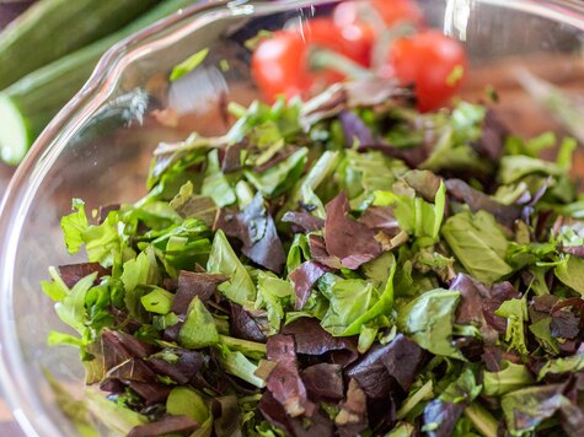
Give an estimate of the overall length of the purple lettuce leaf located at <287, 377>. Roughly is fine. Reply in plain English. Somewhere around 3 cm.
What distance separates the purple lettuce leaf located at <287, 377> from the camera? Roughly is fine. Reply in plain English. 39 cm, roughly.
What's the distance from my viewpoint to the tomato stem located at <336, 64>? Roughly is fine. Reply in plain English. The camera is 53 cm from the tomato stem located at <336, 64>.
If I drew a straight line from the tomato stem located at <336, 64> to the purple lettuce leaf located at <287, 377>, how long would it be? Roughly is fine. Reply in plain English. About 20 cm.
